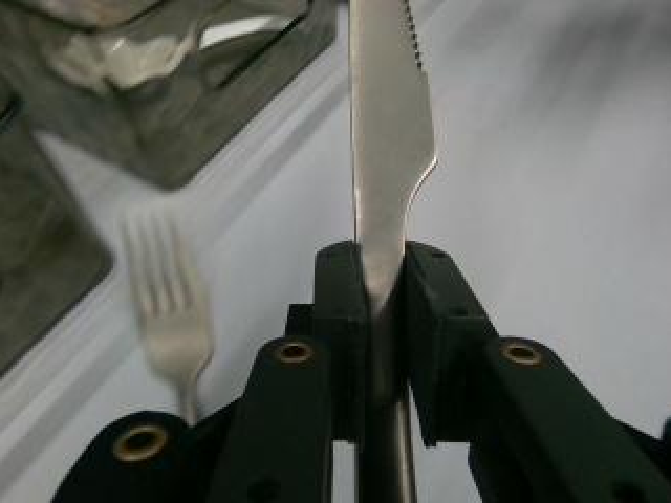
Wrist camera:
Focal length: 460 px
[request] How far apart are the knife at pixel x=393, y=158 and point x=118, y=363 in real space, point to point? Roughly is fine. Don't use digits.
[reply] Thirteen centimetres.
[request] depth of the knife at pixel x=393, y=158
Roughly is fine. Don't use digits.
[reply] Ten centimetres.
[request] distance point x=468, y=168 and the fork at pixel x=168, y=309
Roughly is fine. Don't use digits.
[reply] Fifteen centimetres.
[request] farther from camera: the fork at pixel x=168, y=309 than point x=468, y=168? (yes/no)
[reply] No.
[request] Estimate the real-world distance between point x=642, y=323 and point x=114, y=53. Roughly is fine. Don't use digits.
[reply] Twenty-one centimetres.
